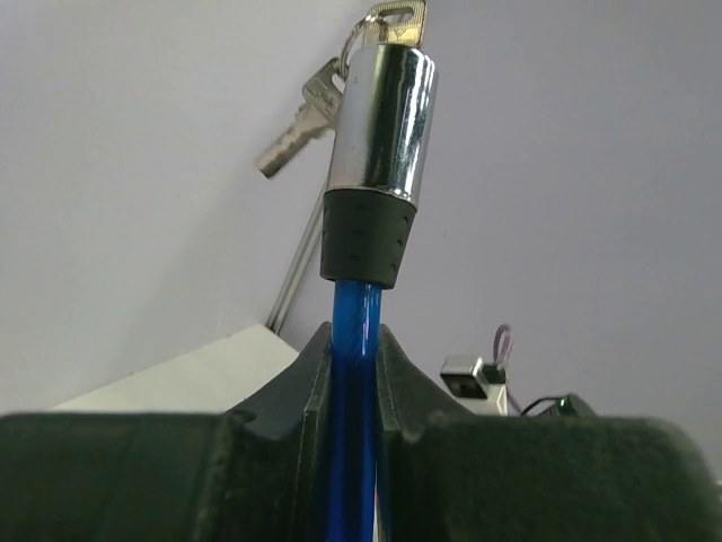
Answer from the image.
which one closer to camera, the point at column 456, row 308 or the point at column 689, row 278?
The point at column 689, row 278 sits closer.
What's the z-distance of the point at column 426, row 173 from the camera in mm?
Close to 832 millimeters.
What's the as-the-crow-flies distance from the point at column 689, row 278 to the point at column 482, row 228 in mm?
Straight line: 331 millimeters.
